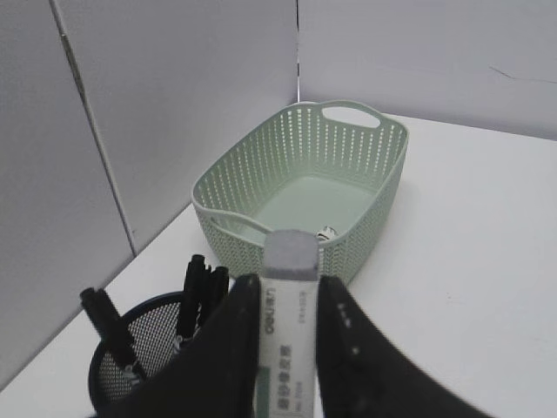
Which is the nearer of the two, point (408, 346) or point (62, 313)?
point (408, 346)

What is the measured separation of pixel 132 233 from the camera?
43.7 centimetres

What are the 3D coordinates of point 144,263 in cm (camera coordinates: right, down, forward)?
(-13.7, 7.1, 43.6)

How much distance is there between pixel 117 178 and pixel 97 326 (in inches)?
7.33

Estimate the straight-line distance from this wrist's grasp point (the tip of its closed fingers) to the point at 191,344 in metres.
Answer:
0.042

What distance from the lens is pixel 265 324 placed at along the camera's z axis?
10.4 centimetres

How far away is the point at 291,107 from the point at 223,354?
17.07 inches

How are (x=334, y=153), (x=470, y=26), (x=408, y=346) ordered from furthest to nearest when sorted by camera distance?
1. (x=470, y=26)
2. (x=334, y=153)
3. (x=408, y=346)

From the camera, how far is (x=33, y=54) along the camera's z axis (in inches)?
11.70

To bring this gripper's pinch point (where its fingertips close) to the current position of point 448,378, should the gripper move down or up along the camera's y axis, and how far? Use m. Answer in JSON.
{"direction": "down", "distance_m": 0.100}

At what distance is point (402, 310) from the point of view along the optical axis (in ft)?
1.204

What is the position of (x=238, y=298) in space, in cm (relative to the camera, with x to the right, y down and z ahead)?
(-1.0, 2.5, 10.2)

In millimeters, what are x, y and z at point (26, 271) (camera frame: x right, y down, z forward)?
(-196, 60, 335)

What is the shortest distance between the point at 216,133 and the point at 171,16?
0.508 ft

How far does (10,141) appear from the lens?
298 mm

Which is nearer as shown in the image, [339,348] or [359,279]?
[339,348]

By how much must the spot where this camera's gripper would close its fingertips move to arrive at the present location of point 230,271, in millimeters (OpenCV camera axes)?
(-47, 36, 273)

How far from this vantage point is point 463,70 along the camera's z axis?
58.6 centimetres

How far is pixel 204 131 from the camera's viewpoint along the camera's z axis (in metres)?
0.506

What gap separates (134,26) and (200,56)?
0.101 metres

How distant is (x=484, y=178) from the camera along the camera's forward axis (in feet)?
1.683

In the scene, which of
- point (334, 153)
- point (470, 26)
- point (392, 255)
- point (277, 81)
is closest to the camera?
point (392, 255)

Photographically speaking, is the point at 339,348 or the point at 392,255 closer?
the point at 339,348

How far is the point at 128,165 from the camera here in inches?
15.96

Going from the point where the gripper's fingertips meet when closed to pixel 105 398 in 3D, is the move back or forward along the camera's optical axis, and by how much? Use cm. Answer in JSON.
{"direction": "forward", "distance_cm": 10.1}

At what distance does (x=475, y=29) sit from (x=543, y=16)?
0.075 metres

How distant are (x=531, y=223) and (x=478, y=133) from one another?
0.188 metres
